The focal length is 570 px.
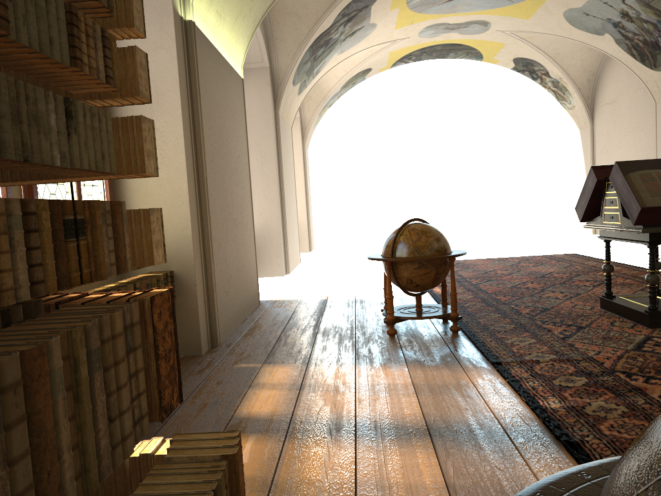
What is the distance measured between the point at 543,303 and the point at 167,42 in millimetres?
6279

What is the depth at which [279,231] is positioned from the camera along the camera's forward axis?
47.7ft

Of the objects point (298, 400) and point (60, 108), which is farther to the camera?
point (298, 400)

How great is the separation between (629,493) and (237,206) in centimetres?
837

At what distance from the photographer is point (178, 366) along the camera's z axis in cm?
286

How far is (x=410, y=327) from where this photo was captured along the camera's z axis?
7612 millimetres

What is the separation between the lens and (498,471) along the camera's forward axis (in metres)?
3.43

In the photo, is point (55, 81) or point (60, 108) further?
point (55, 81)

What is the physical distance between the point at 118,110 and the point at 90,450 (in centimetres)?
541

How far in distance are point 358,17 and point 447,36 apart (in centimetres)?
624

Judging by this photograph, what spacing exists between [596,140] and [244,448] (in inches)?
850

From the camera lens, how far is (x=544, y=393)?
465 centimetres

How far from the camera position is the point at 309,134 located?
22.9m

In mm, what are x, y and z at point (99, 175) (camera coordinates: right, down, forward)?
(-1048, -379, 2599)

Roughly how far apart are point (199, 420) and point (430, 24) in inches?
681

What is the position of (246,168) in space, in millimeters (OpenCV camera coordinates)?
(-1444, -1563, 9811)

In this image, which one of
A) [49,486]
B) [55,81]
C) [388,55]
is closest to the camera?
[49,486]

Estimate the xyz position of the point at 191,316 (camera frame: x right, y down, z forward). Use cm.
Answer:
(-164, 68, 675)

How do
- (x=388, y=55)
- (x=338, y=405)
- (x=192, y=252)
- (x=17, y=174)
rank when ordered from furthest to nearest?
(x=388, y=55) > (x=192, y=252) > (x=338, y=405) > (x=17, y=174)

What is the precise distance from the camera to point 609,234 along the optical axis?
296 inches

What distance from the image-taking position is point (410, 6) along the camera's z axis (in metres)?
16.4

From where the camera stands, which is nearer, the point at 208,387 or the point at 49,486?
the point at 49,486

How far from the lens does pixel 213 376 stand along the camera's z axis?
5862 millimetres
